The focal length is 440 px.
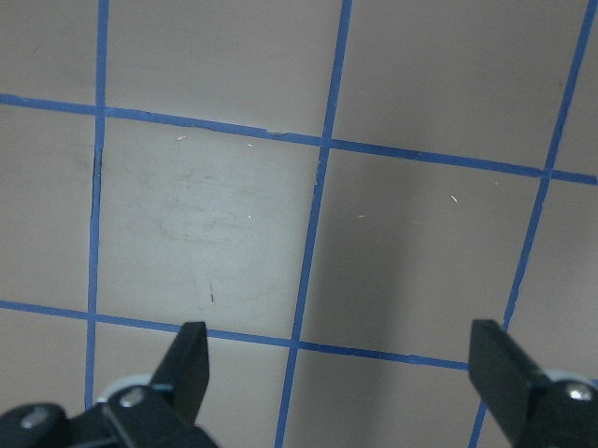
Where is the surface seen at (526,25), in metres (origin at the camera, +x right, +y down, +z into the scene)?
(0.219, -0.197, 0.435)

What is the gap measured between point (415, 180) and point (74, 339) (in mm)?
438

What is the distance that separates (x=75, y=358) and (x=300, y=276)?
0.292 m

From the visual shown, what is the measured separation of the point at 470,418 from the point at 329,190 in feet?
1.101

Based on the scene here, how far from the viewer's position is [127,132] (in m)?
0.463

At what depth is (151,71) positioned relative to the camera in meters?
0.448

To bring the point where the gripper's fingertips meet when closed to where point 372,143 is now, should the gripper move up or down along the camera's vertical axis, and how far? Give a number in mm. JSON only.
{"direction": "up", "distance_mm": 123}

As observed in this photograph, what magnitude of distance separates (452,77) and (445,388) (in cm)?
36.0

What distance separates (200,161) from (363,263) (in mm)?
213

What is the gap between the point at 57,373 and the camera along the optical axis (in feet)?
1.740

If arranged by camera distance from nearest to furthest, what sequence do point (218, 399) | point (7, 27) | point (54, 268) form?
point (7, 27), point (54, 268), point (218, 399)

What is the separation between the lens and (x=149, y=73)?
1.473 ft

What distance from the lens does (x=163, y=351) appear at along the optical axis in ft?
1.712

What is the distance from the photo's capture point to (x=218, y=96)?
45.4 centimetres

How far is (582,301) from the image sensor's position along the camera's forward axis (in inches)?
19.76

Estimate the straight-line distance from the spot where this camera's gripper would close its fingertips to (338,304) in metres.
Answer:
0.352

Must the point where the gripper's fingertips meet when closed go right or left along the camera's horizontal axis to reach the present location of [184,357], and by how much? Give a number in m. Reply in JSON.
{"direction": "left", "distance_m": 0.044}

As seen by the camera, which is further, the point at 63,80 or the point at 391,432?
the point at 391,432

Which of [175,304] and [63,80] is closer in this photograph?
[63,80]

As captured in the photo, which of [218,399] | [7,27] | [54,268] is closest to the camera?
[7,27]

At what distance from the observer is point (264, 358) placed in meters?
0.523

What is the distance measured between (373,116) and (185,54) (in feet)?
0.664

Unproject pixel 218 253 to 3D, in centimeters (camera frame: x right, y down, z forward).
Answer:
(-10.0, 3.5, 49.3)

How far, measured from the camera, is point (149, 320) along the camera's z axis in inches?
20.19

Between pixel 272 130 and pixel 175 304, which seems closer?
pixel 272 130

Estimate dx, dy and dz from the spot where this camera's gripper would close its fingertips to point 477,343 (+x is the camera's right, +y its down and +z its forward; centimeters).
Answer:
(4.3, -0.1, -2.1)

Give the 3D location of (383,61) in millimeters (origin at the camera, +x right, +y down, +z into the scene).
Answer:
(78, -164, 444)
